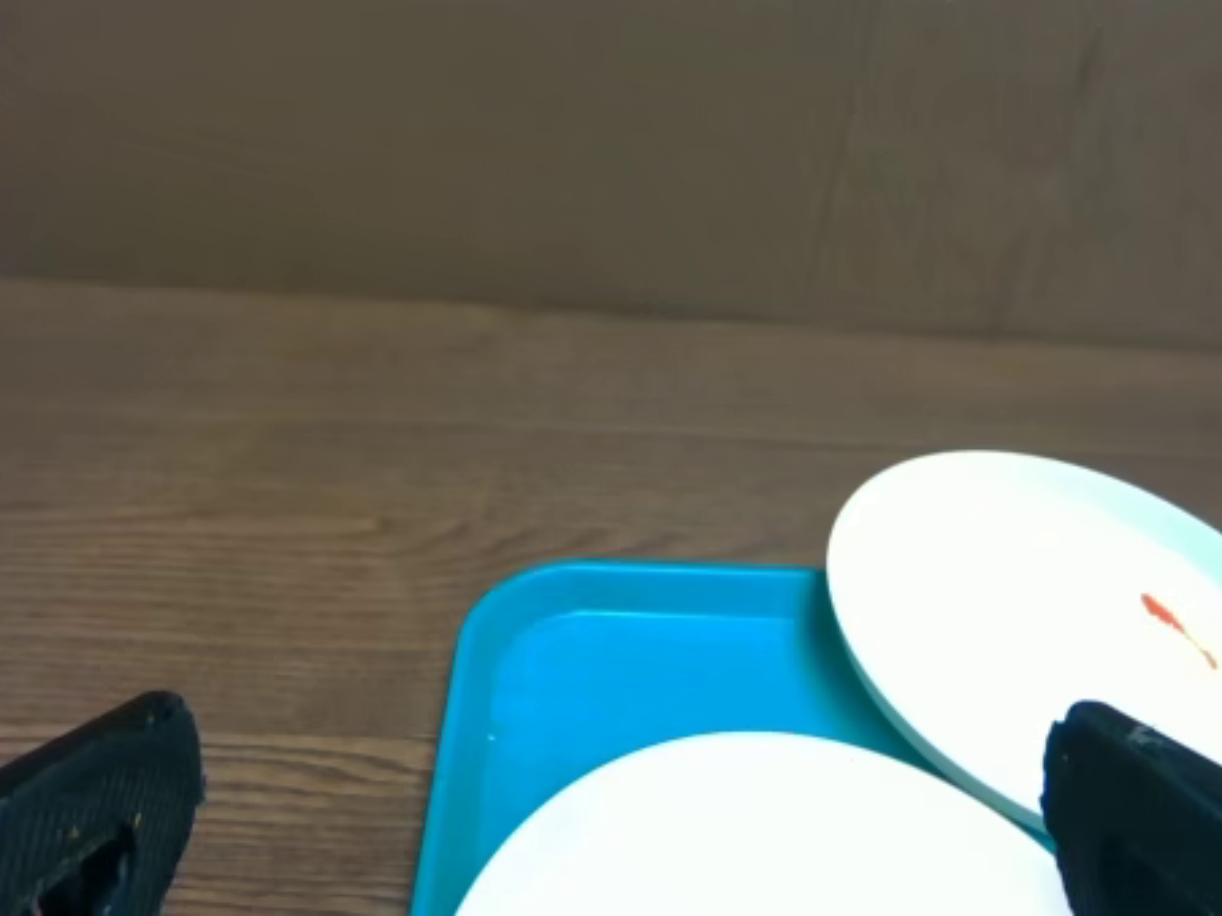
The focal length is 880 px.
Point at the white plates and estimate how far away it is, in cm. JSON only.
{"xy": [757, 836], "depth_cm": 26.0}
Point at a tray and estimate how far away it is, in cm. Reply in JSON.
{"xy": [564, 673], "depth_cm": 31.9}
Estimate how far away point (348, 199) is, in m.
0.592
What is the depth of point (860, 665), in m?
0.296
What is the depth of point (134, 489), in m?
0.399
